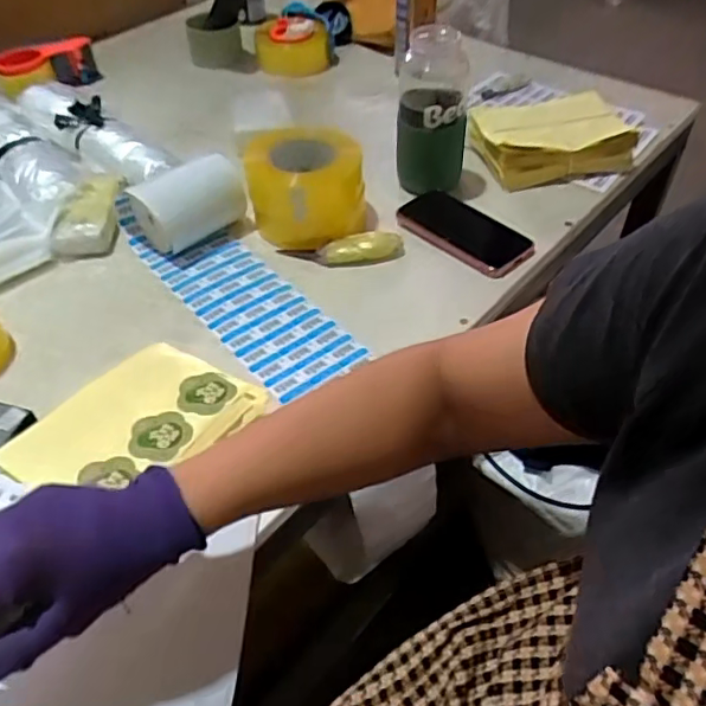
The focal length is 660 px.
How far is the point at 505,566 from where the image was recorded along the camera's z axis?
0.906 m

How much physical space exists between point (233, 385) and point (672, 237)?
42.4 centimetres

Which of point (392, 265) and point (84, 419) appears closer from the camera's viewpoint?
point (84, 419)

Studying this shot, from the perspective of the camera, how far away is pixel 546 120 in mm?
883

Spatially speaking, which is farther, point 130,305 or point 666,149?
point 666,149

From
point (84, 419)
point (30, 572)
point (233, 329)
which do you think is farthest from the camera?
point (233, 329)

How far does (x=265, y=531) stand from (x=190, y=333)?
0.808 feet

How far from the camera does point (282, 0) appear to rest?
1.229 m

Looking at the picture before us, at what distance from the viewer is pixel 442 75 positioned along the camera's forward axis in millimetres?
783

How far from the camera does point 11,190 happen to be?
0.815 m

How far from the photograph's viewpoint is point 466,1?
47.52 inches

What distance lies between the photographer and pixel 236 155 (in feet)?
3.115

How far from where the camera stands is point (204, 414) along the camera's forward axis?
23.35 inches

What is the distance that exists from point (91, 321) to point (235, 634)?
0.359 m

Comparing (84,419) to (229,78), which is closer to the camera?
(84,419)

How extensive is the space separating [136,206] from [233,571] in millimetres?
455

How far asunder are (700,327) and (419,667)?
0.311 m

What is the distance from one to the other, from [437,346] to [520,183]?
0.458 m

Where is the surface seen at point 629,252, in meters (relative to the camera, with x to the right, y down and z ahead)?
(0.136, -0.049, 0.323)

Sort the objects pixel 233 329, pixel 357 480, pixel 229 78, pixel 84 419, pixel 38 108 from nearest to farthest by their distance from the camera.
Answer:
pixel 357 480 → pixel 84 419 → pixel 233 329 → pixel 38 108 → pixel 229 78

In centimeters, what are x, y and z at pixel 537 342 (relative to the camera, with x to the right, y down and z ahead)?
(10.4, -0.6, 37.1)

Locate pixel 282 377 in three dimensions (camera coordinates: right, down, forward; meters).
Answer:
(-0.069, 0.024, 0.646)

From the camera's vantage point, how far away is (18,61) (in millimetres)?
985
